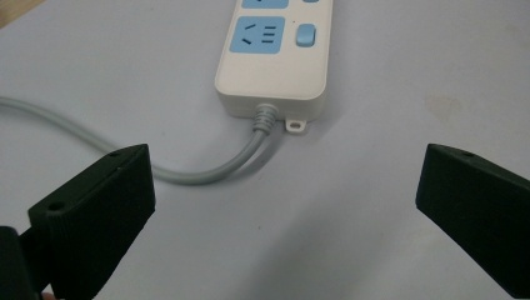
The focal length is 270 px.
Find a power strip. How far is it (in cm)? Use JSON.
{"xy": [273, 65], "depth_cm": 17.4}
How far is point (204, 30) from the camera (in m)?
0.234
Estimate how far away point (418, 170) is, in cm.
16.3
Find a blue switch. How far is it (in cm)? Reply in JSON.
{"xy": [306, 34], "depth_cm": 17.8}
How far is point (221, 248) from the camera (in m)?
0.159
